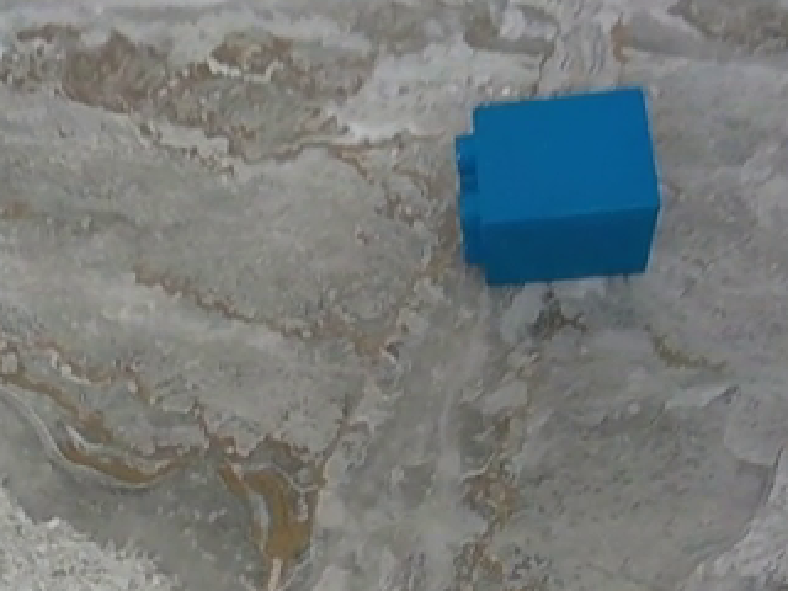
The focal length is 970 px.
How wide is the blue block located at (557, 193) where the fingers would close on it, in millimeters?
42 mm or so.

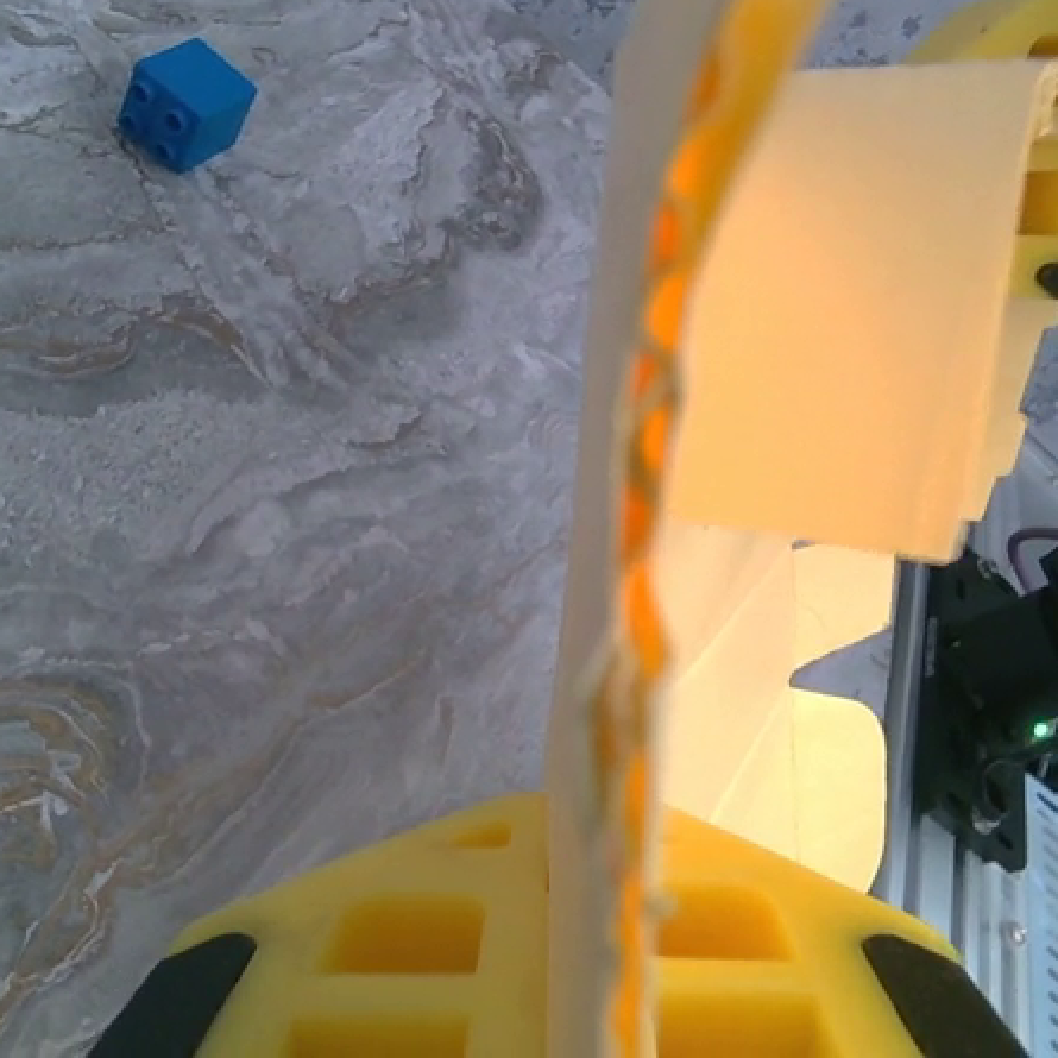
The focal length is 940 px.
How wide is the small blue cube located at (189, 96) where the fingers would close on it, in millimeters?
46 mm or so.

